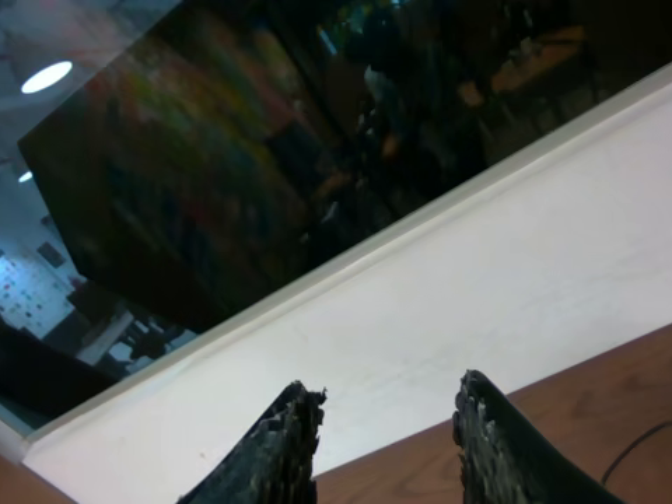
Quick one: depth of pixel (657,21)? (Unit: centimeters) 62.7 centimeters
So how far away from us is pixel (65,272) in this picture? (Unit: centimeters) 88.8 centimeters
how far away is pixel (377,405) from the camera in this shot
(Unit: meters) 0.839 meters
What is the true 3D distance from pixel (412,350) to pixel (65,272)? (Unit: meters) 0.661 meters
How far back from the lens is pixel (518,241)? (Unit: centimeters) 67.6 centimeters
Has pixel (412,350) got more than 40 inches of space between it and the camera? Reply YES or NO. NO
